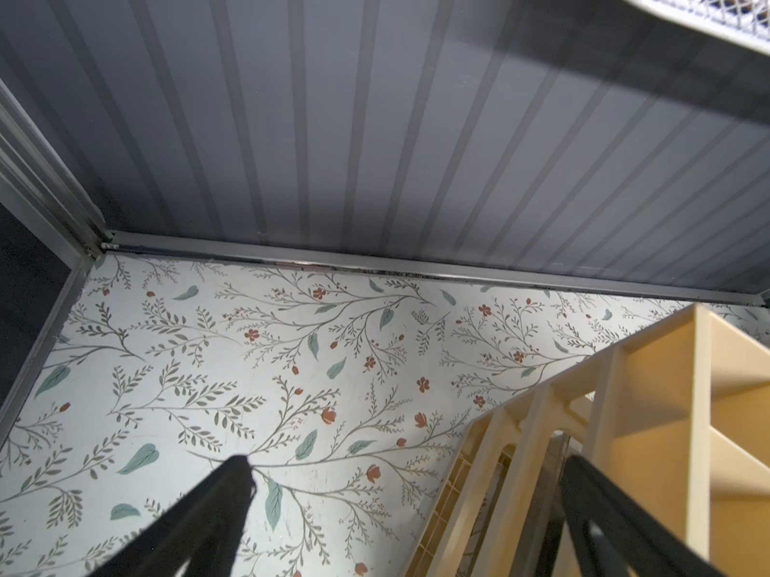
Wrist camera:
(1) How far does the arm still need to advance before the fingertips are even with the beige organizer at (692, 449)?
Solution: approximately 0.8 inches
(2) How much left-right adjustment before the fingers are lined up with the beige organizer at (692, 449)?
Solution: right: 4.3 inches
